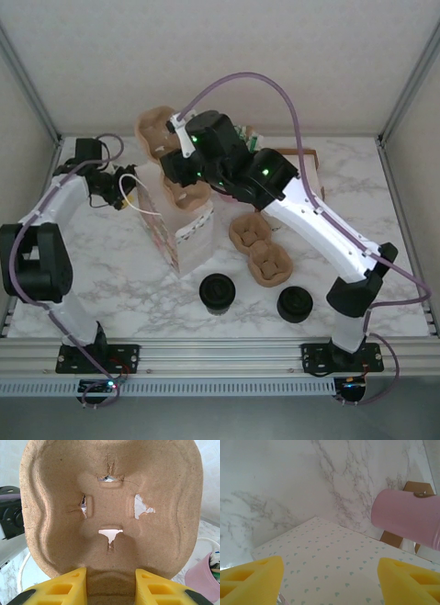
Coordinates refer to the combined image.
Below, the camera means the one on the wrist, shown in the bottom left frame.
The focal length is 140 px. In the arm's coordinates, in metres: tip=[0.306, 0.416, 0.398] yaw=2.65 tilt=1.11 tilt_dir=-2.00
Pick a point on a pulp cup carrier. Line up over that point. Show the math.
Pulp cup carrier: at (110, 508)
Where the gripper would land: (110, 575)
Offset right in the picture ≈ 0.000 m
Offset up in the picture ≈ 0.052 m
Picture right, in the arm's axes = (cos(yaw), sin(yaw)) = (cos(2.65), sin(2.65)) = (-0.882, 0.472)
Picture up, in the arm's axes = (-sin(yaw), cos(yaw)) = (-0.472, -0.882)
Move = offset right × picture right + offset up × picture up = 0.000 × (-0.882, 0.472) + 0.052 × (-0.472, -0.882) = (-0.025, -0.046) m
Goal = tip + move = (0.306, 0.416) + (-0.025, -0.046) = (0.281, 0.370) m
Length of the move = √((-0.025)² + (-0.046)²) = 0.052 m
Lined up before the move (within 0.02 m)? 0.052 ≥ 0.02, so no
